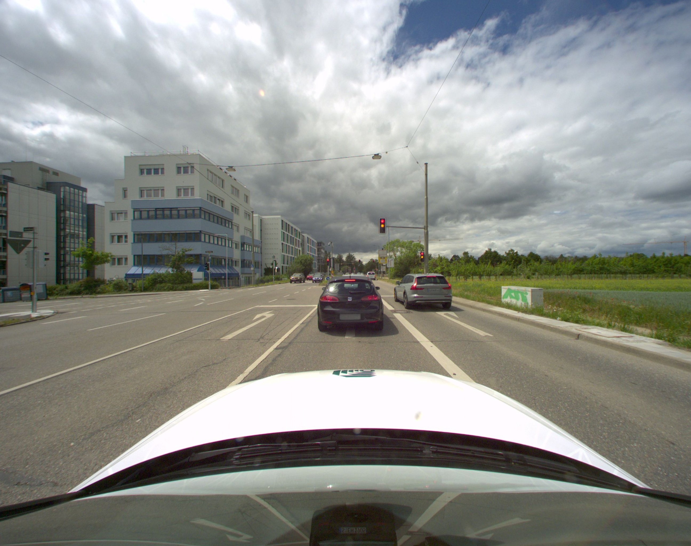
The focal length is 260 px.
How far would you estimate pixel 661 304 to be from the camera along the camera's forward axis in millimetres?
12916

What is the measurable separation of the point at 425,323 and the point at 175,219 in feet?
149

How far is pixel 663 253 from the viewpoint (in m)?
58.6

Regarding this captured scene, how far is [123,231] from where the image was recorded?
4205 cm

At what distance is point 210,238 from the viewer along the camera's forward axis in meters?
45.6

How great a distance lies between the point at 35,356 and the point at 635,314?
20.6 metres

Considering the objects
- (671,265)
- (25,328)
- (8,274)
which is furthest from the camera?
(671,265)

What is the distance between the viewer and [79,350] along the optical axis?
5491mm

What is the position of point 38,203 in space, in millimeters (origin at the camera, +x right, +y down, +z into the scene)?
(-53865, -11683, 44683)

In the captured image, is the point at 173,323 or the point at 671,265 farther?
the point at 671,265

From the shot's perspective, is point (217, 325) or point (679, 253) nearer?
point (217, 325)

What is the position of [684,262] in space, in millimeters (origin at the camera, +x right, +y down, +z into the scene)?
(74273, -1901, 57511)

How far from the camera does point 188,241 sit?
4079 centimetres

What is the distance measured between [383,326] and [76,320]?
11937 millimetres

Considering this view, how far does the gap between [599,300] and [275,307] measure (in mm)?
16901

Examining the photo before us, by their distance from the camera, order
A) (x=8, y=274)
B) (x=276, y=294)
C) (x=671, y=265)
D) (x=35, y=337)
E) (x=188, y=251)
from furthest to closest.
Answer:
1. (x=671, y=265)
2. (x=8, y=274)
3. (x=188, y=251)
4. (x=276, y=294)
5. (x=35, y=337)

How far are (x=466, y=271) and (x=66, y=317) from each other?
197 feet

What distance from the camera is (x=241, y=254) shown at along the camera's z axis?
5544 cm

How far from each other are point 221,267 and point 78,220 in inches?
1268

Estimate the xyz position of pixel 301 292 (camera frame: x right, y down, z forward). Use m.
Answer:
(-3.81, 1.64, 20.23)

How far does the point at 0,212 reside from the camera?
40593 mm

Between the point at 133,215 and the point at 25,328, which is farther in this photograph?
the point at 133,215

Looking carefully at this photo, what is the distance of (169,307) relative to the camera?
43.4 feet
